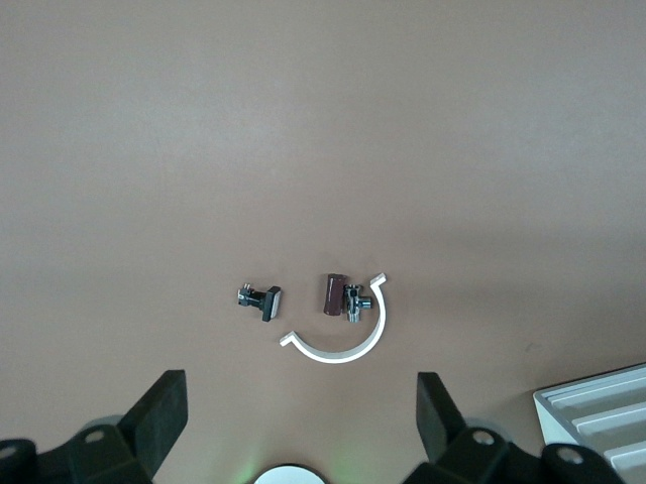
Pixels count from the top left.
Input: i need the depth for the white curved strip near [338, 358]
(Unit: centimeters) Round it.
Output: That's 63 cm.
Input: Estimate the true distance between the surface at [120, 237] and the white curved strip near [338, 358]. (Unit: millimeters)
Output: Straight line: 401 mm.
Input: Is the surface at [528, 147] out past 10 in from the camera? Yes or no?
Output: Yes.
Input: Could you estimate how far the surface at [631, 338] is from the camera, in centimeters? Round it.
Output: Looks like 63 cm.
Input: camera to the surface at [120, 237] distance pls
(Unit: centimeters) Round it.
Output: About 62 cm.
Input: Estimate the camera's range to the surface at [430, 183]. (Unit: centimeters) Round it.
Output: Roughly 59 cm from the viewpoint.
